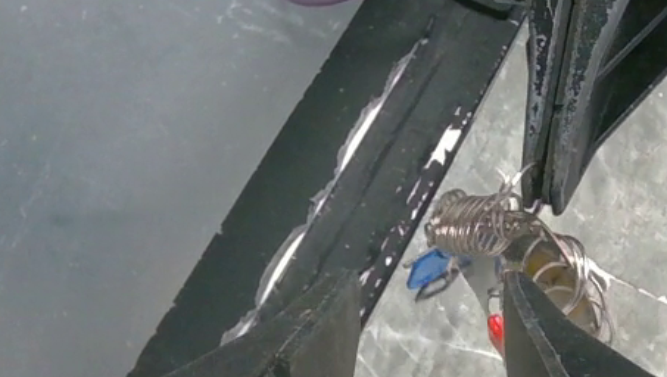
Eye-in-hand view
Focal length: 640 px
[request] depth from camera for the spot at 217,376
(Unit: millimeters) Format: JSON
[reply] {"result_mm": 90}
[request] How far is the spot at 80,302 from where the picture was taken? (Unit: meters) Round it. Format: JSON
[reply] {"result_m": 0.45}
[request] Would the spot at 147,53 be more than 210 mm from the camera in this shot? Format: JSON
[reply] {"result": true}
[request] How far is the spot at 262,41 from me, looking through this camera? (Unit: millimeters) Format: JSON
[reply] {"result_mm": 511}
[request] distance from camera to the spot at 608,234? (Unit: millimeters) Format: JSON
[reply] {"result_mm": 415}
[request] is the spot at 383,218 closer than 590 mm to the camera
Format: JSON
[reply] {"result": true}
